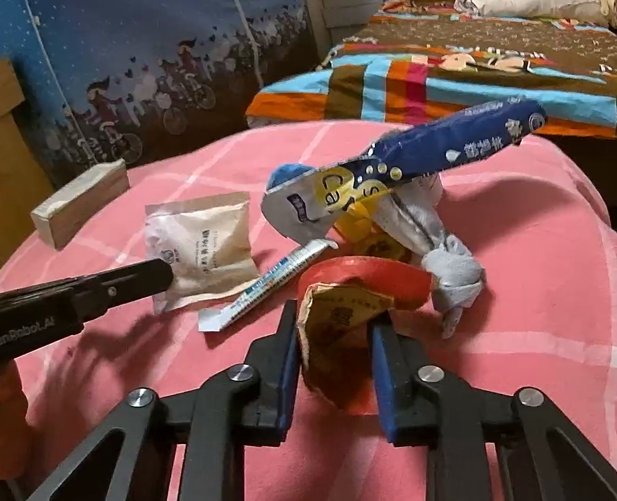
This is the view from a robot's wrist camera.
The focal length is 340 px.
| depth of the pink cloth at pixel (523, 208) (centimeters) | 14.9 |
| farther of the spot at (416, 293) and the spot at (200, 185) | spot at (200, 185) |
| measured depth of the spot at (516, 241) (centimeters) | 13.9 |
| sensor-to-spot at (461, 23) distance (centimeters) | 117.1 |
| camera depth of the spot at (260, 350) (centimeters) | 9.5 |
| viewer distance to the spot at (317, 197) (centimeters) | 15.7 |
